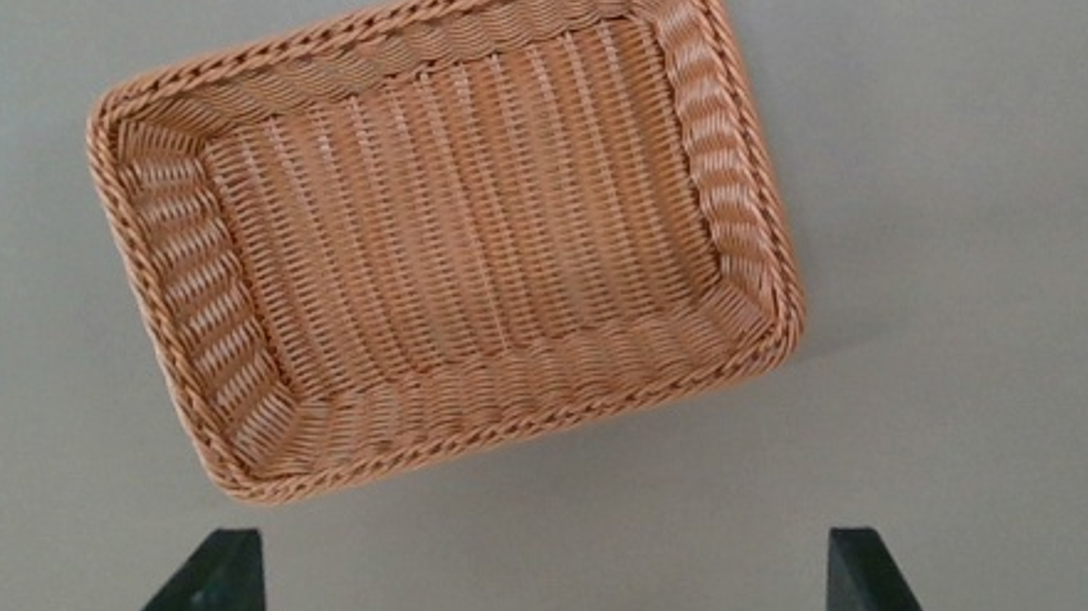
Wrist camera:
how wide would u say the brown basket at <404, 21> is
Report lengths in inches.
Approximately 9.4 inches.
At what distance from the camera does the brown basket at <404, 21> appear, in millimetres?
Depth: 492 millimetres.
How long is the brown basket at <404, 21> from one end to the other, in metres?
I'd guess 0.341 metres.
